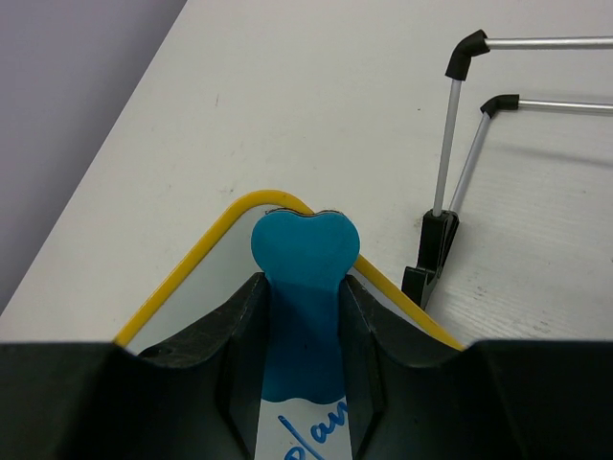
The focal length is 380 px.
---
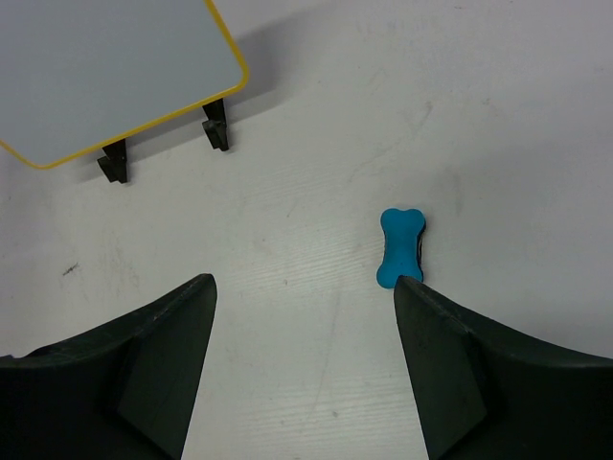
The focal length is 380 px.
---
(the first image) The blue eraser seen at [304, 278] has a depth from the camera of 0.132 m.
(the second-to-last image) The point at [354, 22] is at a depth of 0.378 m.
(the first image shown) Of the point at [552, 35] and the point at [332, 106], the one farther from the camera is the point at [332, 106].
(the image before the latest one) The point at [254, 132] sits 0.390 m from the camera.
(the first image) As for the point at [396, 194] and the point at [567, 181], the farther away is the point at [396, 194].
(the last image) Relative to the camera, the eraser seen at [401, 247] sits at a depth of 0.325 m.
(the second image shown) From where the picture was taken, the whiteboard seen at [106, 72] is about 0.388 m away.
